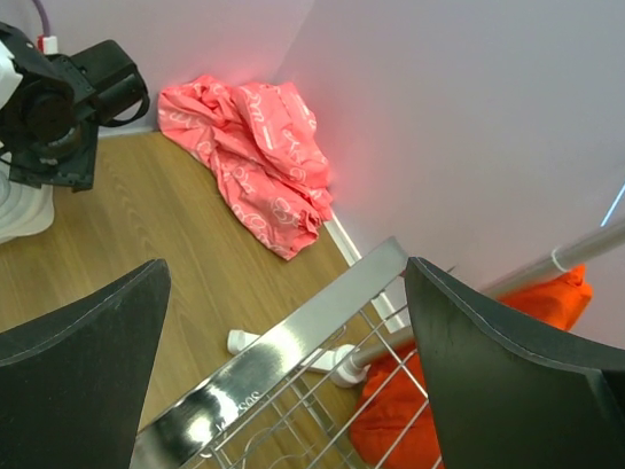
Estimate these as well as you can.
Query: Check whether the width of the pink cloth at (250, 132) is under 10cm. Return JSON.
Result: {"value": false}
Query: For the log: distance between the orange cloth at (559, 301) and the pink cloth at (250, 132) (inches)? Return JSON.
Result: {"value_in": 19.7}
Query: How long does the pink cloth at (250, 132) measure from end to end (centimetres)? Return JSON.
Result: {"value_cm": 32.6}
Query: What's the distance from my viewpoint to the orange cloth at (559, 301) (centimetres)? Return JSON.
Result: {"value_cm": 42.0}
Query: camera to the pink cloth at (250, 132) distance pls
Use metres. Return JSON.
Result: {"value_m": 0.735}
